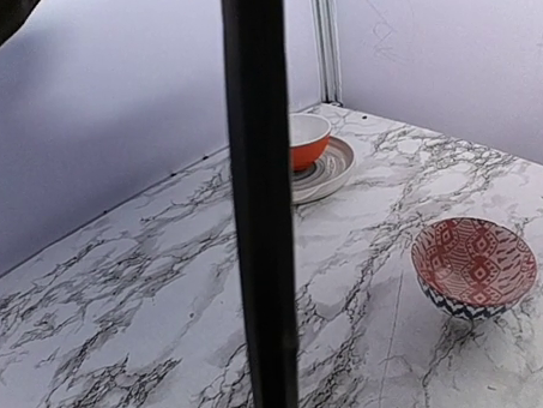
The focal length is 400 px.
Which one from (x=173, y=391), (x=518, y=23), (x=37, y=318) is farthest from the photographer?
(x=518, y=23)

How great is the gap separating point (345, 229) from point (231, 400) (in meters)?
0.245

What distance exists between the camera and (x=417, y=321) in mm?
346

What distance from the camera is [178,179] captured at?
648mm

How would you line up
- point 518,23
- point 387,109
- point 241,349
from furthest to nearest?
point 387,109 → point 518,23 → point 241,349

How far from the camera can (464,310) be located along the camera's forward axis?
0.293m

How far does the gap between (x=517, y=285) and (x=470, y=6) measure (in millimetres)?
486

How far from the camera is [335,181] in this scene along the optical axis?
527mm

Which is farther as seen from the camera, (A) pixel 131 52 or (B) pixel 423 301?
(A) pixel 131 52

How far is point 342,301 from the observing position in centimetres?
38.3

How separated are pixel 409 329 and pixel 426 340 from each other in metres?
0.020

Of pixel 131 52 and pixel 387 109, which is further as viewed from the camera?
pixel 387 109

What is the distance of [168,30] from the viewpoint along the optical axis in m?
0.606

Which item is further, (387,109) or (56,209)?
(387,109)

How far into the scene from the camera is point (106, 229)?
558 millimetres

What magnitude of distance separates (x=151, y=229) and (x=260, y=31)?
52.1 cm

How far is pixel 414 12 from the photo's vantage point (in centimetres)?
65.4

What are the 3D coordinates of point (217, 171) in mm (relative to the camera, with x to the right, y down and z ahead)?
(-87, -53, 651)

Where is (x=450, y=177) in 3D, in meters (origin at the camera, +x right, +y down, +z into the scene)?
(0.254, -0.040, 0.538)

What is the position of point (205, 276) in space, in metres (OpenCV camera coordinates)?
(-0.074, 0.081, 0.445)

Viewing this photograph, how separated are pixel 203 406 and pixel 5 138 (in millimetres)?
454

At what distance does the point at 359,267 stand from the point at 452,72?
450 millimetres

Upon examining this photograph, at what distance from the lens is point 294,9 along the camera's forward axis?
2.480ft
